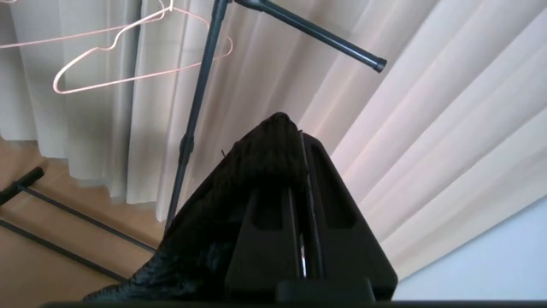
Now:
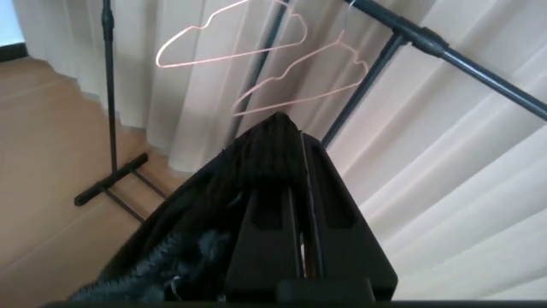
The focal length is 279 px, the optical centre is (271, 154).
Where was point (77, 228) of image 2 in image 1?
out of view
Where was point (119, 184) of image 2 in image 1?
[6, 206]
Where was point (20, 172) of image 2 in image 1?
out of view
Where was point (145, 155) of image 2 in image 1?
[41, 169]
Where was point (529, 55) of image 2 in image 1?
[359, 12]
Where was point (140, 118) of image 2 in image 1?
[26, 129]
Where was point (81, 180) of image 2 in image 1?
out of view
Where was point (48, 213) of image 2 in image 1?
out of view
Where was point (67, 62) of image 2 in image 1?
out of view
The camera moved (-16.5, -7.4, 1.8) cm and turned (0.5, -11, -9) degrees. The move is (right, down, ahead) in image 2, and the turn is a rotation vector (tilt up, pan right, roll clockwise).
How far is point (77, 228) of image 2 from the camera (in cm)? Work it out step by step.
In image 1: out of view, so can't triangulate
Depth by eye ~ 117.7 cm
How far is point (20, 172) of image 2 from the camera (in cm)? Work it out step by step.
In image 1: out of view, so can't triangulate
Depth by eye ~ 124.3 cm
